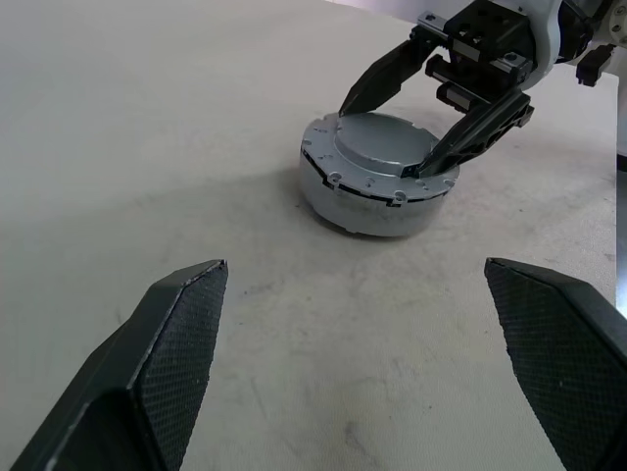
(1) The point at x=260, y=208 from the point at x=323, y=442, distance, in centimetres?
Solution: 14.3 centimetres.
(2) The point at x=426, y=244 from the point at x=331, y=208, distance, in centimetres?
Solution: 6.7 centimetres.
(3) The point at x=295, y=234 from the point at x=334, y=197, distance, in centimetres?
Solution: 3.6 centimetres.
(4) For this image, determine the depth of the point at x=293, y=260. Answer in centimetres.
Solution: 21.8 centimetres.
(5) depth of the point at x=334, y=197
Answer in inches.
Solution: 8.4 inches.
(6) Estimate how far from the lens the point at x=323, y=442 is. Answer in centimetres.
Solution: 14.8 centimetres.
